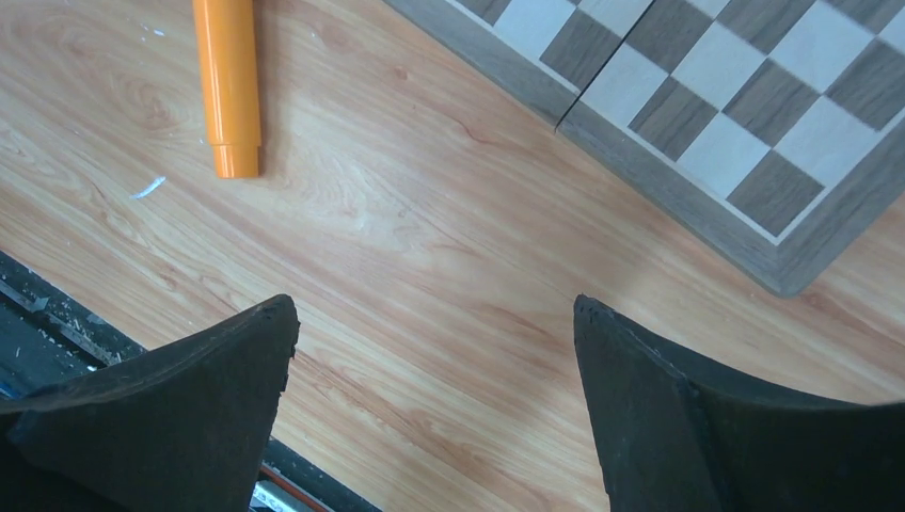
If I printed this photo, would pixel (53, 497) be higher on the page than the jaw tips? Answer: No
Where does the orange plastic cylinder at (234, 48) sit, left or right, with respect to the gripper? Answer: Left
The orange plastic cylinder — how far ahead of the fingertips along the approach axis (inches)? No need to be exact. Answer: 7 inches
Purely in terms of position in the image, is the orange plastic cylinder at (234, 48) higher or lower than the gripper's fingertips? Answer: Higher
